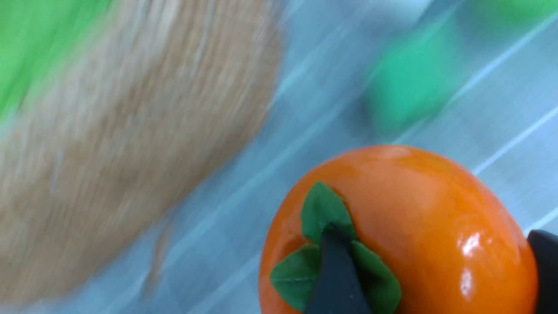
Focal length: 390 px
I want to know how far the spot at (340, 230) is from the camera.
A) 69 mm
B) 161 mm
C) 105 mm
C
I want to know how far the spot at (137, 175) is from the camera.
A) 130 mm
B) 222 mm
B
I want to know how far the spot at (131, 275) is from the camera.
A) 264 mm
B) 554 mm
A
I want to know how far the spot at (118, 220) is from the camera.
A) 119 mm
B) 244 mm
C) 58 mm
B
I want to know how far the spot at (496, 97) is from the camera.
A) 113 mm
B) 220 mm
B
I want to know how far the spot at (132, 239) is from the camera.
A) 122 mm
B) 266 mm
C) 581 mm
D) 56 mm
B
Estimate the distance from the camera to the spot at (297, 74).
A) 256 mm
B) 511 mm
A
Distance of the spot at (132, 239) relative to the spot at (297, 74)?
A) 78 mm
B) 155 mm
B
